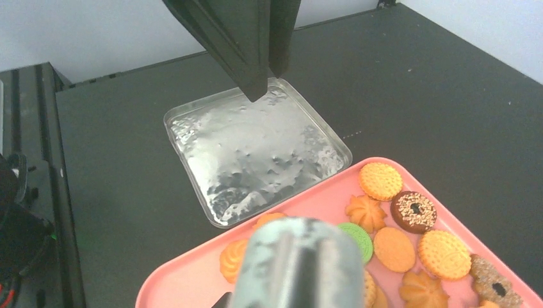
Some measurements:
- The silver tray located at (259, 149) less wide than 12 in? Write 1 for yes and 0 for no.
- 1
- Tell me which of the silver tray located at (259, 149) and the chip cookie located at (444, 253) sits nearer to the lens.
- The chip cookie
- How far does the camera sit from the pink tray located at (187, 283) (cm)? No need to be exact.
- Around 24 cm
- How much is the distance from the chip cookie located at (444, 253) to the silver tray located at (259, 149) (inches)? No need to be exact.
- Around 9 in
